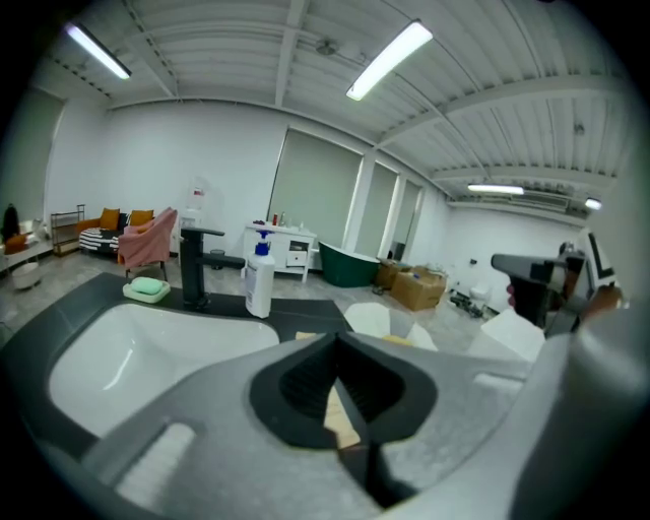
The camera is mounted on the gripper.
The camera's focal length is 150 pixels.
Compare the depth of the spot at pixel (287, 260) and the spot at pixel (414, 149); which is closer to the camera?

The spot at pixel (287, 260)

What distance separates the spot at pixel (391, 237) from the camera?

4.39 m

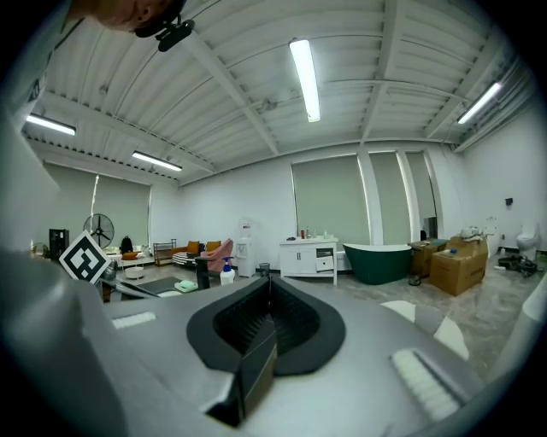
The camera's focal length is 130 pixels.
Compare the depth of the spot at pixel (210, 180) and the spot at pixel (256, 183); which is closer to the camera?

The spot at pixel (256, 183)

What distance separates the spot at pixel (208, 205) from the camera?

4.55 m

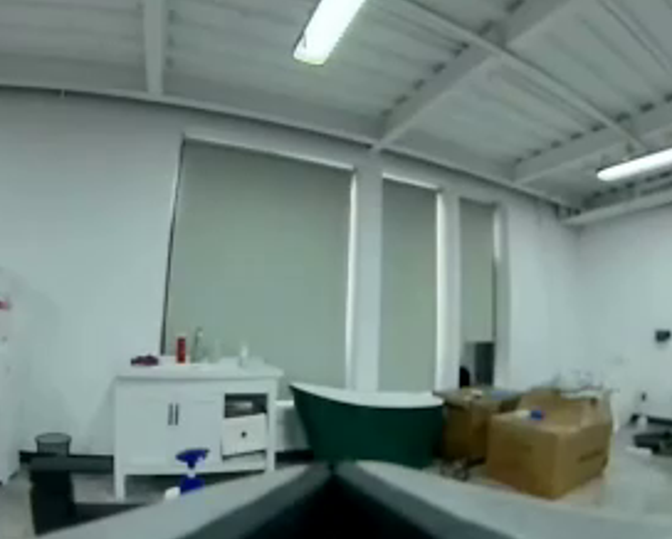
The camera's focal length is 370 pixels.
Compare the depth of the spot at pixel (228, 354) and the spot at pixel (211, 374); which is closer to the camera?

The spot at pixel (211, 374)

What distance separates the spot at pixel (312, 349) from the camera?

3.92 m

